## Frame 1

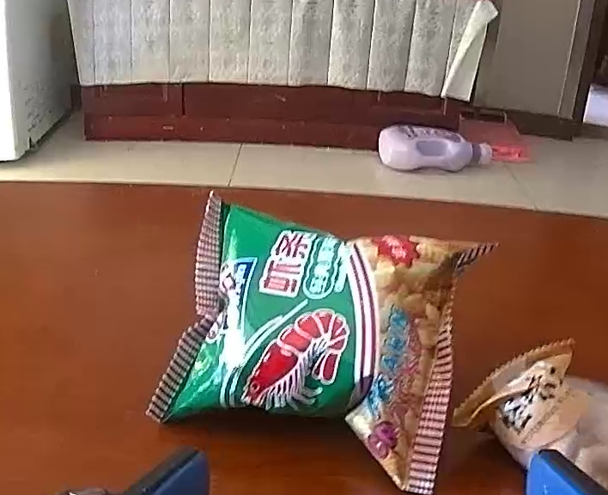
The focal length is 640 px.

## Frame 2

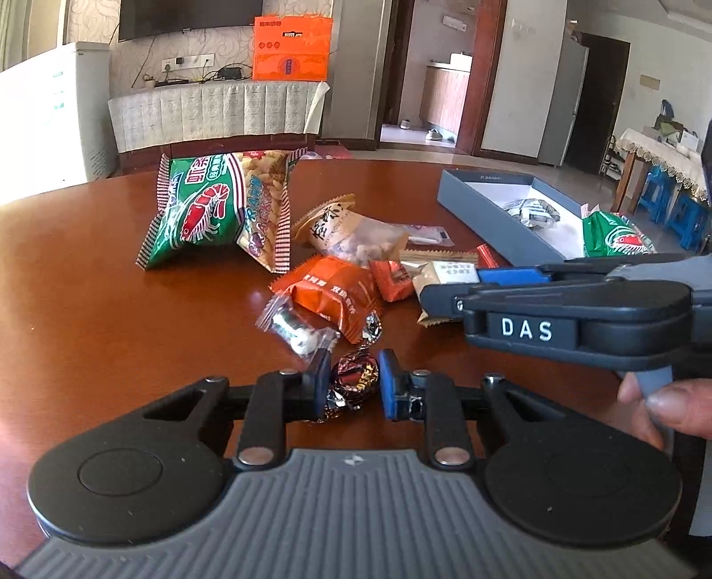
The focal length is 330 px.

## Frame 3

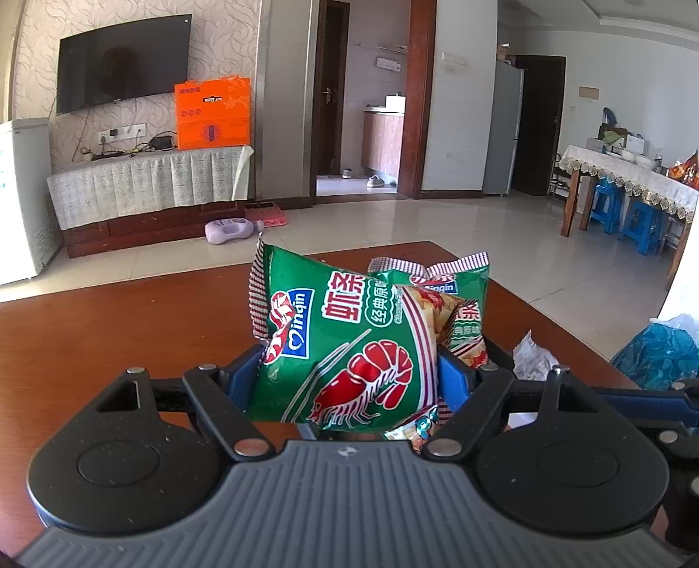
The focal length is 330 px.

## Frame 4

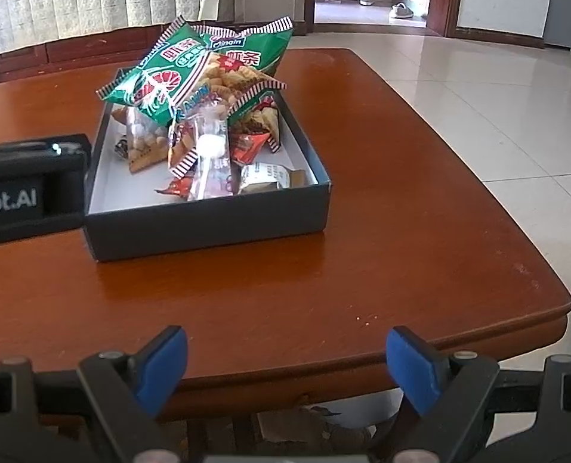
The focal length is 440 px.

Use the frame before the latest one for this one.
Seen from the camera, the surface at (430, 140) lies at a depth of 101.2 in.
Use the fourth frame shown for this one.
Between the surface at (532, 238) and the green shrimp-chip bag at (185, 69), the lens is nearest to the green shrimp-chip bag at (185, 69).
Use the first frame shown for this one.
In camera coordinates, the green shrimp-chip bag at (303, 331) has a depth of 9.5 in.
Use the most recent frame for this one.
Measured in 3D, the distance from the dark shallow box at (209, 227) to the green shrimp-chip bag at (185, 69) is 5.1 in.
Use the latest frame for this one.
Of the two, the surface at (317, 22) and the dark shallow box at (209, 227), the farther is the surface at (317, 22).
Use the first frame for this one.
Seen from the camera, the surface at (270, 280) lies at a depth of 10.1 in.
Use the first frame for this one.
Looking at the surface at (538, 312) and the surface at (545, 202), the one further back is the surface at (545, 202).
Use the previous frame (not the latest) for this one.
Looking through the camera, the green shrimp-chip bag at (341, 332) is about 4.6 in away.
